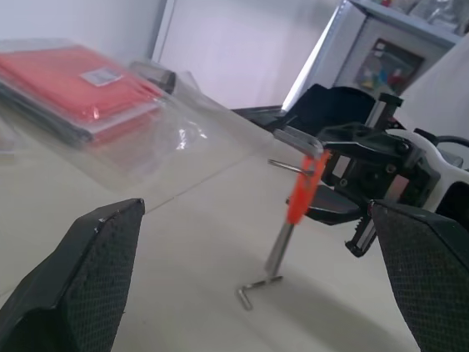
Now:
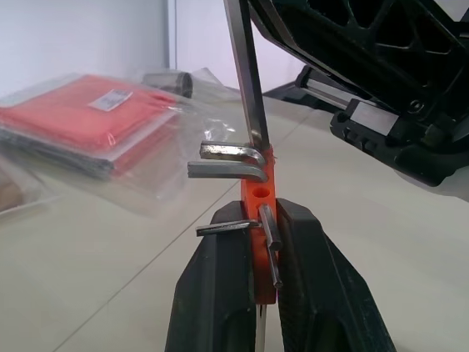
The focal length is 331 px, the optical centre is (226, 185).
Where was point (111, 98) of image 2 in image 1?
[101, 75]
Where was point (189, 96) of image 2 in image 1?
[170, 94]
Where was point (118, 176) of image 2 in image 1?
[94, 148]
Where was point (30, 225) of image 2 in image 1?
[0, 172]
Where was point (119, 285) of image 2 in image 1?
hidden
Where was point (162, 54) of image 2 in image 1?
[148, 46]
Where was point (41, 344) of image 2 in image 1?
[1, 280]
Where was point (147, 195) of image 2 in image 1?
[117, 173]
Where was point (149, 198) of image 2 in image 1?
[119, 176]
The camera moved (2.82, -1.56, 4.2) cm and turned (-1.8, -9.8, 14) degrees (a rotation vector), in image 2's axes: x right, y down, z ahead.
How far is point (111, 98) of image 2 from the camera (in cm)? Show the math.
Same point in image 1: (101, 75)
Lens distortion: small
Without the rotation = (101, 75) rotated by (1.8, 9.8, -14) degrees = (138, 95)
Disparity in x = 138 - 111 = 27 px
Pixels from centre = 138 - 226 = -88 px
Depth = (focal length * move right - pixels from centre * move ahead) / disparity = (331 * 2.82 - (-88) * 4.2) / 27 = (933.42 - (-369.6)) / 27 = 1303.02 / 27 = 48.3 cm
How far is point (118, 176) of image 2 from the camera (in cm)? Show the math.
Same point in image 1: (94, 148)
Lens distortion: small
Without the rotation = (94, 148) rotated by (1.8, 9.8, -14) degrees = (149, 165)
Disparity in x = 149 - 118 = 31 px
Pixels from centre = 149 - 226 = -77 px
Depth = (focal length * move right - pixels from centre * move ahead) / disparity = (331 * 2.82 - (-77) * 4.2) / 31 = (933.42 - (-323.4)) / 31 = 1256.82 / 31 = 40.5 cm
